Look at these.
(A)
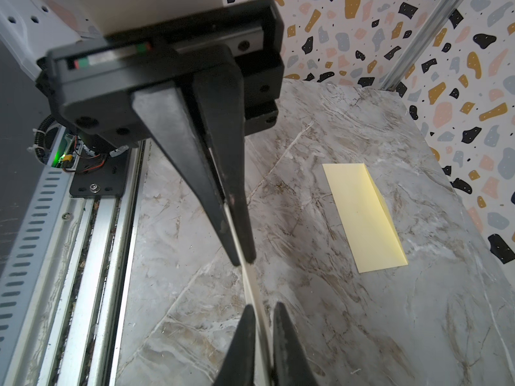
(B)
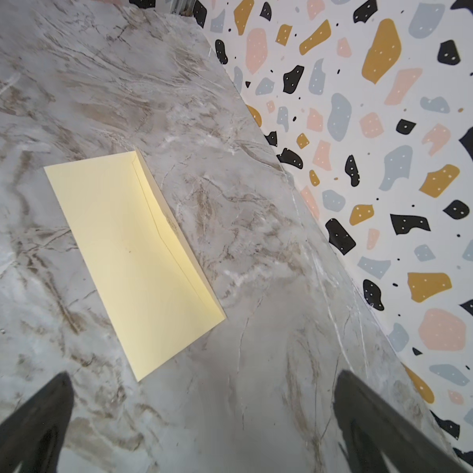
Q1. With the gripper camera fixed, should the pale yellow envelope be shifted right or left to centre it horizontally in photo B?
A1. Right.

